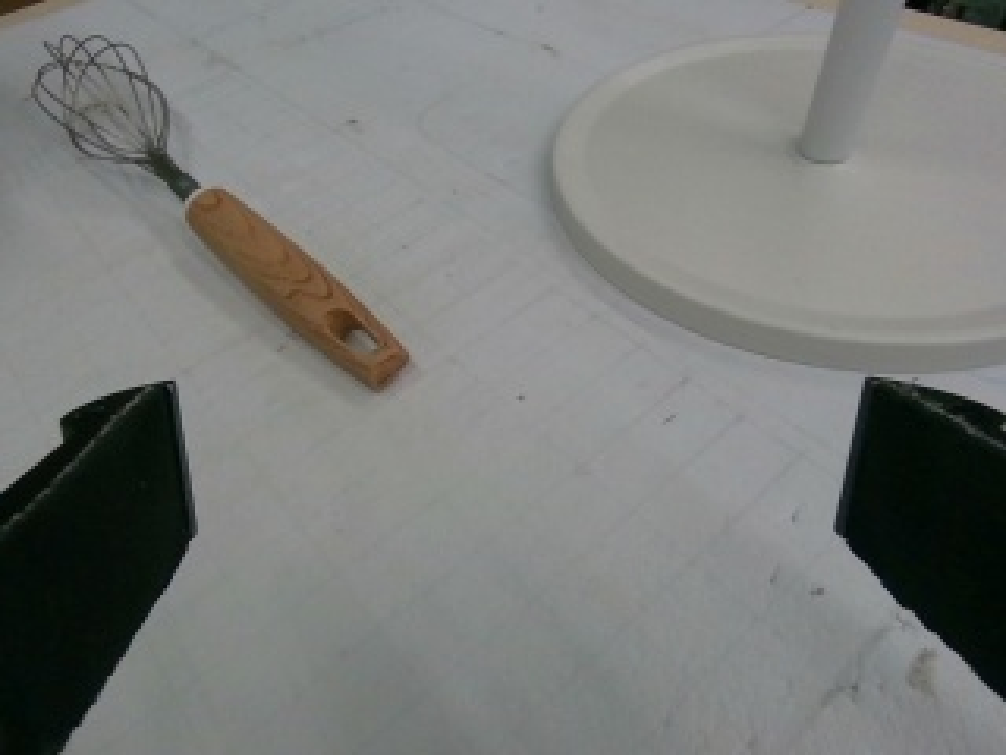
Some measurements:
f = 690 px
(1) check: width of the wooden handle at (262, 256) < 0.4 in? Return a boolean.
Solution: False
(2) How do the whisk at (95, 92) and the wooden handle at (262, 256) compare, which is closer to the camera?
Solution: wooden handle
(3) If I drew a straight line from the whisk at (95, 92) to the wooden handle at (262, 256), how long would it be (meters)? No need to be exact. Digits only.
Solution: 0.24
